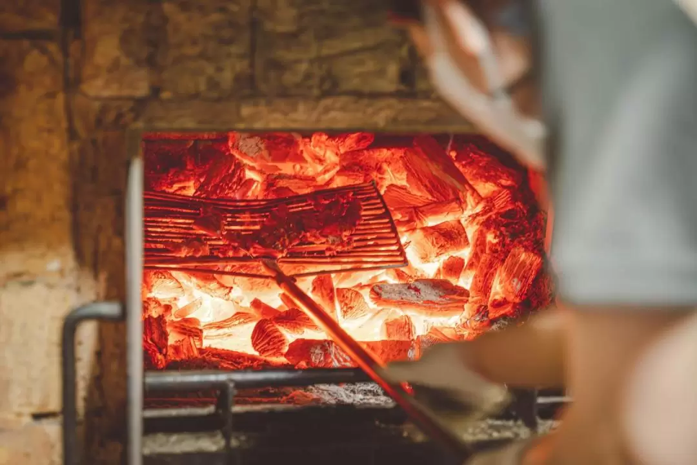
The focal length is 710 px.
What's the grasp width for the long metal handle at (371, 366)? Maybe 0.7 in.
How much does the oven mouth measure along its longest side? 25.0 in, roughly.
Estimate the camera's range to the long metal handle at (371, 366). It's roughly 29.1 in from the lens.
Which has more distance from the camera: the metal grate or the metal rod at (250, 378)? The metal grate is more distant.
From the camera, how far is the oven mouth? Roughly 44.7 in.
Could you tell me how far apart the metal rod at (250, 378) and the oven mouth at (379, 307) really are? 15.0 in
